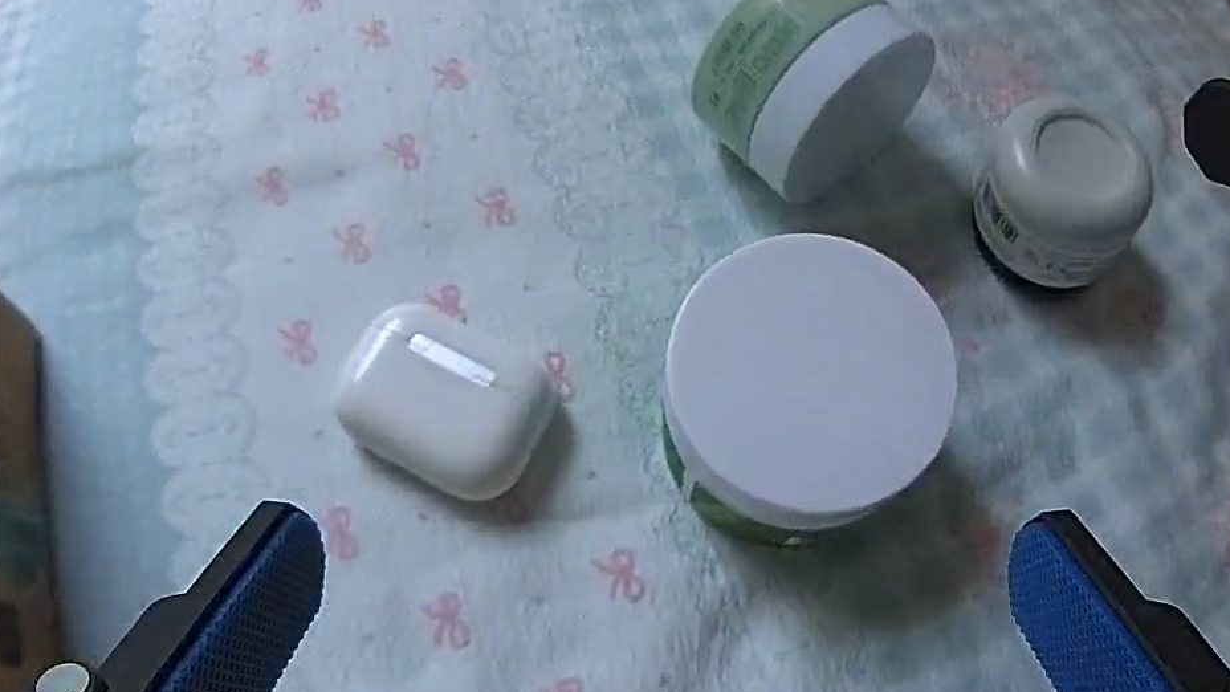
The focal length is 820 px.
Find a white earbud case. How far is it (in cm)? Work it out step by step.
Position in the image: (448, 419)
Endpoints: (404, 473), (481, 332)
Size in pixels = √((481 − 404)² + (473 − 332)²) = 161 px
Real size ≈ 4.4 cm
Depth = focal length × real size / size in pixels = 820 × 4.4 / 161 = 22.4 cm
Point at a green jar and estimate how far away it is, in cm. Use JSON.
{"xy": [810, 81], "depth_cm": 21.8}
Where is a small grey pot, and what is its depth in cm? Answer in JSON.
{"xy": [1064, 187], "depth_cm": 22.1}
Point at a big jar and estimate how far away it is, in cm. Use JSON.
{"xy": [810, 386], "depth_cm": 18.0}
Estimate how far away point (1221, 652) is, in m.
0.186
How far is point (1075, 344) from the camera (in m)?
0.241
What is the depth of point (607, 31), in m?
0.296
